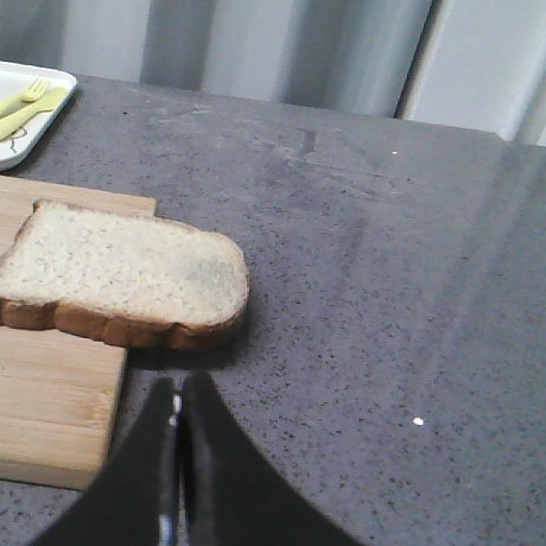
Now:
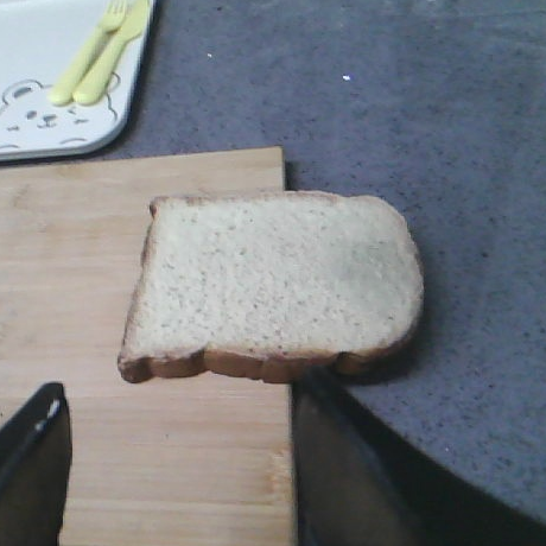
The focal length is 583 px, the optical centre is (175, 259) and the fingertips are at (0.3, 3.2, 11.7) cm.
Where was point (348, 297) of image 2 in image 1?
[189, 290]
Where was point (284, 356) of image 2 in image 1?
[127, 317]
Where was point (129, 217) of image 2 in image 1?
[10, 216]
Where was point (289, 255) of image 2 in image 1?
[147, 256]
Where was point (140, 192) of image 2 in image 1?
[25, 201]
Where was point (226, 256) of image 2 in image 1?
[93, 247]
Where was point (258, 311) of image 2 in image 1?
[112, 286]
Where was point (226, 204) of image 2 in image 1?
[102, 215]
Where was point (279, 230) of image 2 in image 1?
[142, 239]
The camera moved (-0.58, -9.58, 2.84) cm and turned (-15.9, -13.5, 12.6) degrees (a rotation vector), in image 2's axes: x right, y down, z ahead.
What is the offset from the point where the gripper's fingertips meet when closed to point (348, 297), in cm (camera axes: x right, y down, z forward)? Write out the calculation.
In image 1: (189, 290)
Lens distortion: small
Corrected for the turn = (189, 290) rotated by (15.9, 13.5, -12.6) degrees = (320, 105)
Shift in y = 105 − 297 = -192 px
Pixels from centre = 105 − 259 = -154 px
Depth = (focal length × move down − pixels from centre × move ahead) / shift = (583 × (-9.58) − (-154) × 2.84) / (-192) = (-5585.14 − (-437.36)) / (-192) = -5147.78 / (-192) = 26.8 cm
Right of the camera = (x − centre x) × depth / focal length = (348 − 175) × 26.8 / 583 = 8.0 cm
Down from the camera = (y − centre y) × depth / focal length = (297 − 259) × 26.8 / 583 = 1.7 cm
Offset = (right, down, depth) − fingertips = (8.0, 1.7, 26.8) − (0.3, 3.2, 11.7) = (7.7, -1.5, 15.1) cm
Would closing now pinch that exact spot? no
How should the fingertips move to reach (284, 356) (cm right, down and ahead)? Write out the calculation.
In image 1: (127, 317)
Lens distortion: small
Corrected for the turn = (127, 317) rotated by (15.9, 13.5, -12.6) degrees = (261, 148)
Shift in y = 148 − 356 = -208 px
Pixels from centre = 148 − 259 = -111 px
Depth = (focal length × move down − pixels from centre × move ahead) / shift = (583 × (-9.58) − (-111) × 2.84) / (-208) = (-5585.14 − (-315.24)) / (-208) = -5269.9 / (-208) = 25.3 cm
Right of the camera = (x − centre x) × depth / focal length = (284 − 175) × 25.3 / 583 = 4.7 cm
Down from the camera = (y − centre y) × depth / focal length = (356 − 259) × 25.3 / 583 = 4.2 cm
Offset = (right, down, depth) − fingertips = (4.7, 4.2, 25.3) − (0.3, 3.2, 11.7) = (4.4, 1.0, 13.6) cm
Would closing now pinch that exact spot? no
